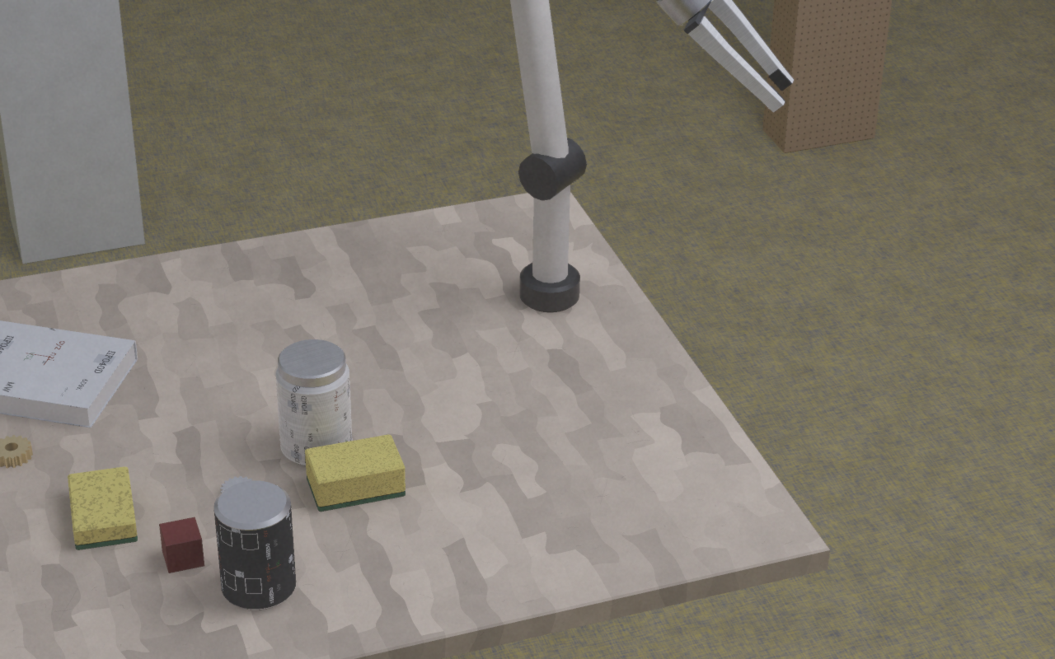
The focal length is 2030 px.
Of point (159,178) and point (742,73), the shallower in depth is point (742,73).
The can at (255,544) has a depth from the camera of 6.4 ft.
The estimated distance from the can at (255,544) to the sponge at (101,508) is 0.7 ft.
Measured from the camera, the jar at (312,397) is 7.0 ft away.
